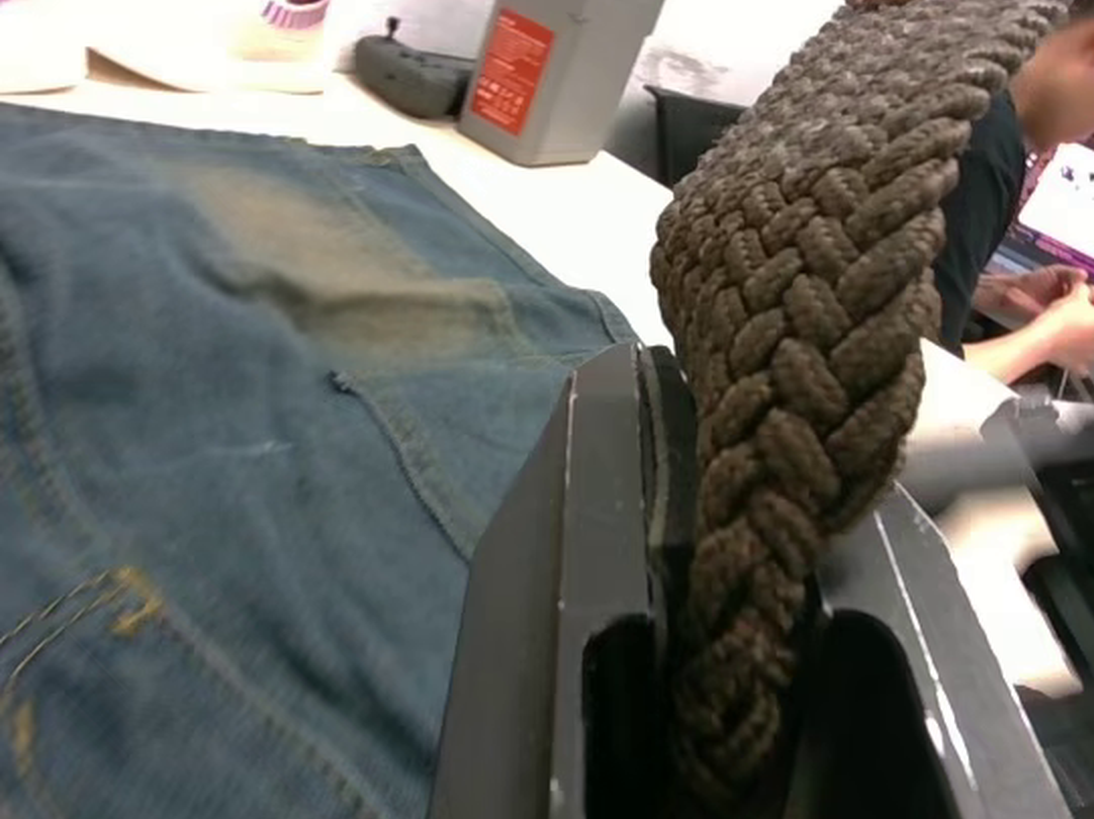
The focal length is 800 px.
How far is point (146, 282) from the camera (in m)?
0.25
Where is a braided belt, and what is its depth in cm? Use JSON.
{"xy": [807, 316], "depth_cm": 6.1}
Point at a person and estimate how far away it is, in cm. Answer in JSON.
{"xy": [1072, 77], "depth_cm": 92.1}
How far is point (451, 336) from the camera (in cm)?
33.7
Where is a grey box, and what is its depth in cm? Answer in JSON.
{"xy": [569, 23], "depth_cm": 58.4}
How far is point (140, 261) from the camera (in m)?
0.25
